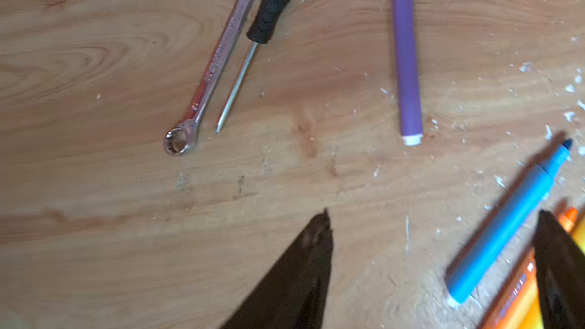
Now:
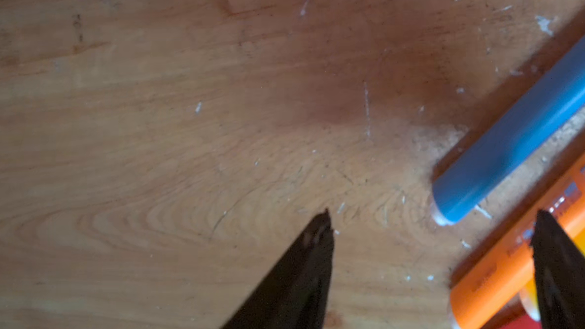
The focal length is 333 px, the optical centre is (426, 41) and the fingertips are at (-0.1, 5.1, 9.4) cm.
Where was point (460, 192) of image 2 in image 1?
[461, 282]
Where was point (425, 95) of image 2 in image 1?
[440, 222]
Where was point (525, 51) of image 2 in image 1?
[491, 195]
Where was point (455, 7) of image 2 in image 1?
[455, 171]
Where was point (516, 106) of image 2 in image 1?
[488, 226]
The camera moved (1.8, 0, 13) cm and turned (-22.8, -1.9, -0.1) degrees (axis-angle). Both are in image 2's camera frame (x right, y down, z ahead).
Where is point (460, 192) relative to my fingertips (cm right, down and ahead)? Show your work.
Match in image 1: (461, 282)
Lens distortion: small, but non-square pixels can throw off triangulation
Estimated depth ~ 11.9 cm
Right of the camera ~ 1.2 cm
Down from the camera ~ 5.1 cm
From the fingertips = (right, down, depth) - fingertips = (1.2, 5.1, 11.9) - (-0.1, 5.1, 9.4) = (1.3, 0.0, 2.5) cm
Would closing now pinch that exact spot? no
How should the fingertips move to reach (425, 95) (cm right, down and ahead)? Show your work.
Match in image 1: (440, 222)
Lens distortion: small
Corrected for the turn = (440, 222) rotated by (22.8, 1.9, 0.1) degrees = (449, 75)
Shift in x = 449 - 425 = 24 px
Pixels from centre = 449 - 426 = 23 px
Depth = (focal length * move right - pixels from centre * move ahead) / shift = (333 * 1.8 - 23 * 13) / 24 = (599.4 - 299) / 24 = 300.4 / 24 = 12.5 cm
Right of the camera = (x - centre x) * depth / focal length = (425 - 426) * 12.5 / 333 = 0.0 cm
Down from the camera = (y - centre y) * depth / focal length = (95 - 41) * 12.5 / 333 = 2.0 cm
From the fingertips = (right, down, depth) - fingertips = (0.0, 2.0, 12.5) - (-0.1, 5.1, 9.4) = (0.1, -3.1, 3.1) cm
Would closing now pinch that exact spot? no
